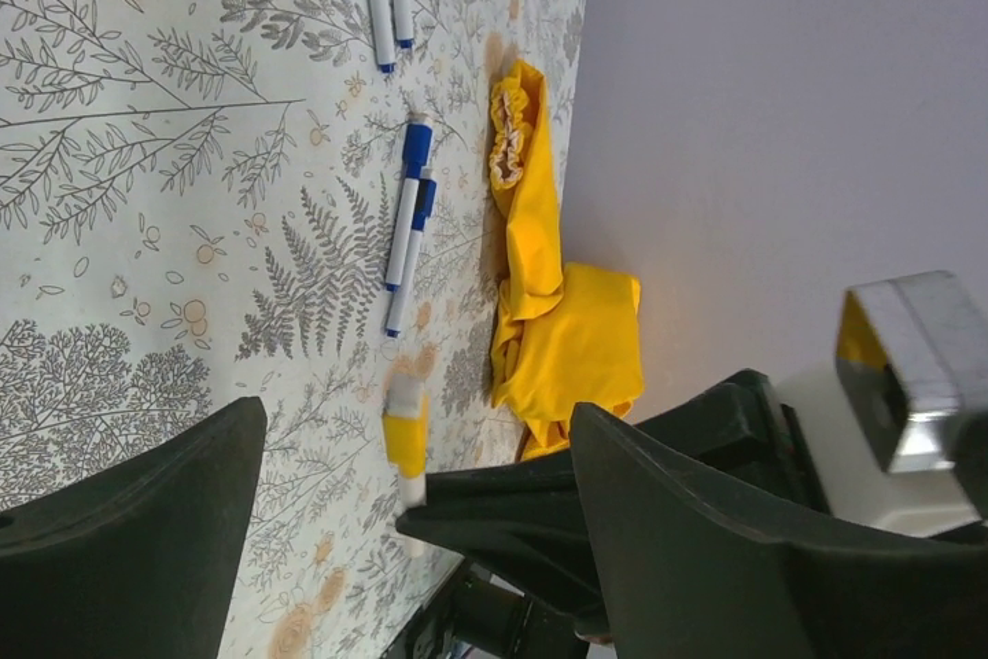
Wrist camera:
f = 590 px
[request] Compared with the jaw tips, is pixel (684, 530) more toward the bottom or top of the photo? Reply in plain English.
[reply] Pixel (684, 530) is nearer the bottom of the photo than the jaw tips.
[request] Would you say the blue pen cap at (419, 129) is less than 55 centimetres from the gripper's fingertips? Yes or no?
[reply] Yes
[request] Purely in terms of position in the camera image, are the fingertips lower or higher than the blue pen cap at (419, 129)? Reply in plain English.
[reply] The fingertips are lower in the camera image.
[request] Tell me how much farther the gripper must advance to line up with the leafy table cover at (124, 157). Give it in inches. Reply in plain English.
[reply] The approach-axis offset between the TCP and the leafy table cover at (124, 157) is 3.8 inches.
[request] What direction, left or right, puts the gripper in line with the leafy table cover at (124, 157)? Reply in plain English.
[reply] Relative to the end effector, the leafy table cover at (124, 157) falls on the left.
